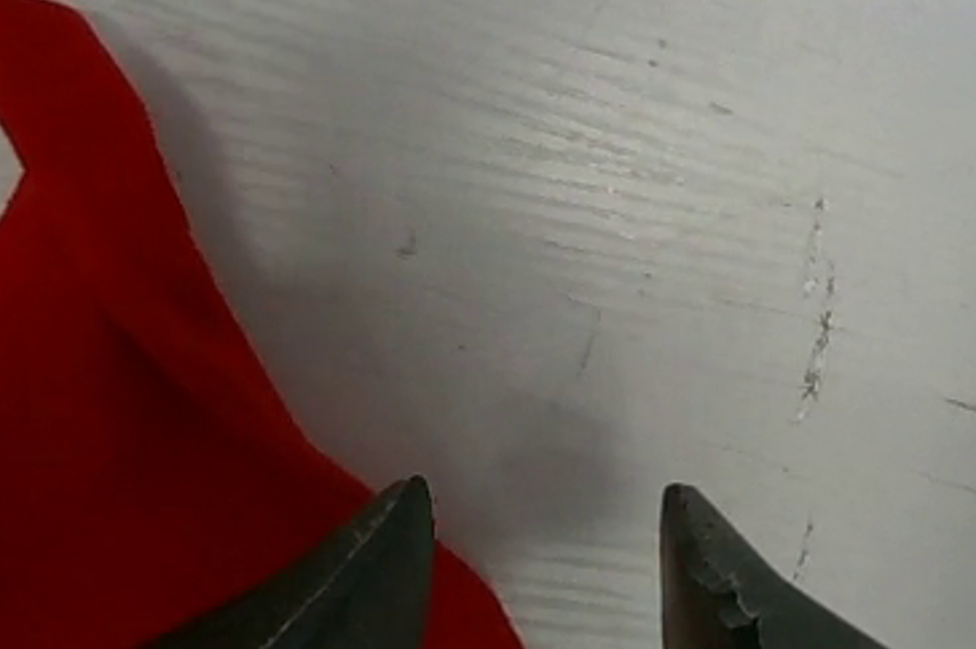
I need to center on the red cloth seen at x=95, y=467. Shift left or right?

left

remaining end effector advance to the red cloth seen at x=95, y=467? [m]

0.005

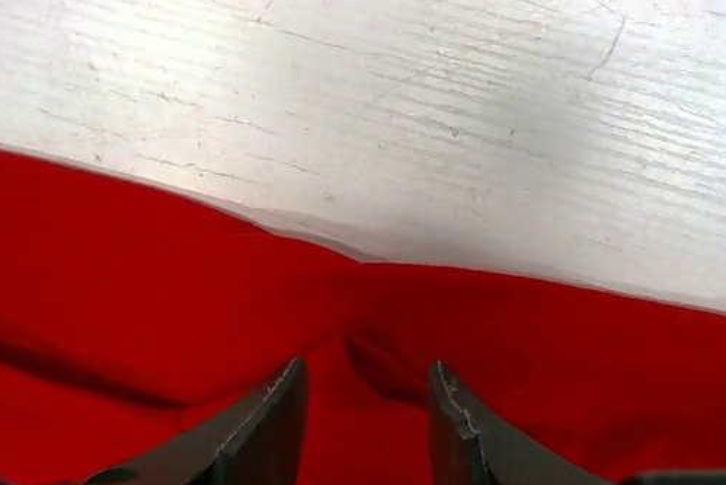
I need to center on the red cloth seen at x=159, y=305. Shift left or right?

left

remaining end effector advance to the red cloth seen at x=159, y=305? [m]

0.045

